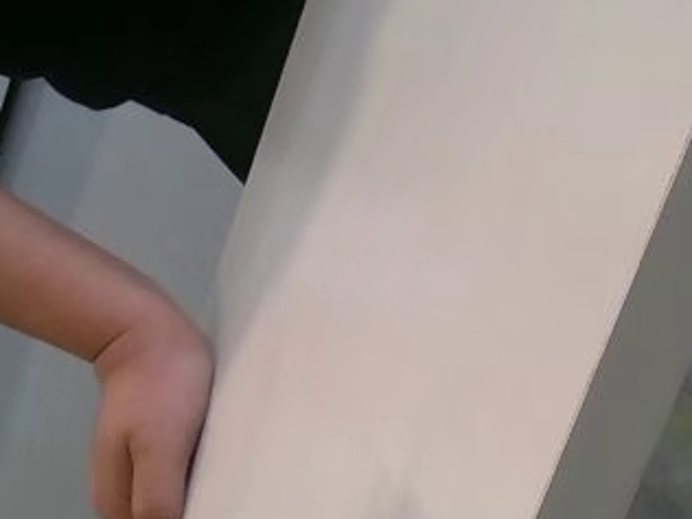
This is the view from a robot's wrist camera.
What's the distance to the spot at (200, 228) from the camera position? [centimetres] 136.1 cm.
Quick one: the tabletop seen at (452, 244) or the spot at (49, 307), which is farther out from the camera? The spot at (49, 307).
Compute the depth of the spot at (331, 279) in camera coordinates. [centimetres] 26.8 cm.
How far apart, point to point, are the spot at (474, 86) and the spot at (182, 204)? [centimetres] 118.0 cm.
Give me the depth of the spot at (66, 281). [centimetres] 41.4 cm.
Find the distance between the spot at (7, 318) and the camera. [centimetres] 42.0 cm.
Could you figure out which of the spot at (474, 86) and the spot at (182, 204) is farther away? The spot at (182, 204).
